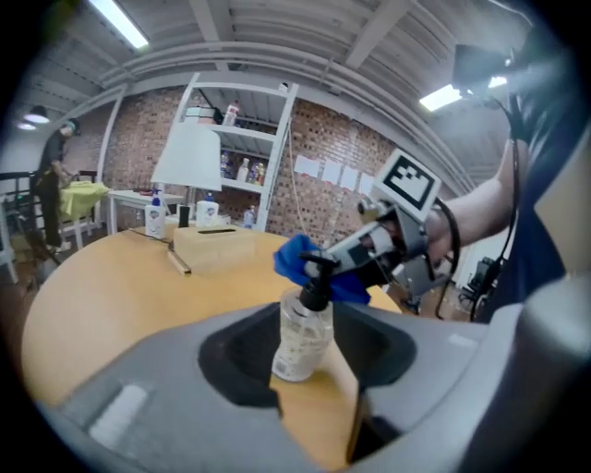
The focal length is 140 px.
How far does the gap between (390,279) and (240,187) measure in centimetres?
109.4

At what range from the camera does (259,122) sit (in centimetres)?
136.1

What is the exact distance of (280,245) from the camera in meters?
0.676

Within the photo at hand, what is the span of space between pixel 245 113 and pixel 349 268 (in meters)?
1.933

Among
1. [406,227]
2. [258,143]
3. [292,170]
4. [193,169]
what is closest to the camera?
[406,227]

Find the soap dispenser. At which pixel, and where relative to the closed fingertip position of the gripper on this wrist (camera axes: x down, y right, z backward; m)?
[300, 340], offset (0.040, -0.009, 0.004)

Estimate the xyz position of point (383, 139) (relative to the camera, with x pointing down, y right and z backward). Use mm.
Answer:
(-1444, 1242, -1697)

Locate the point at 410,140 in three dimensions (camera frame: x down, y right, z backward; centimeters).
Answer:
(-151.2, 174.2, -164.2)

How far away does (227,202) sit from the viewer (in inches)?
61.13

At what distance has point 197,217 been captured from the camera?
487mm

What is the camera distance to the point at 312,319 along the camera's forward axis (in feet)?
0.372

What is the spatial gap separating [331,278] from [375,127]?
2.434m

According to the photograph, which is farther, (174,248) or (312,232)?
(312,232)

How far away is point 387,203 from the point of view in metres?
0.145

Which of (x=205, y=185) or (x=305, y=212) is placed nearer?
(x=205, y=185)

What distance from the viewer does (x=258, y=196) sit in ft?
5.254

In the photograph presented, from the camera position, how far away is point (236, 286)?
0.294 metres

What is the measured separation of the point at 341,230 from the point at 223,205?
5.159 feet
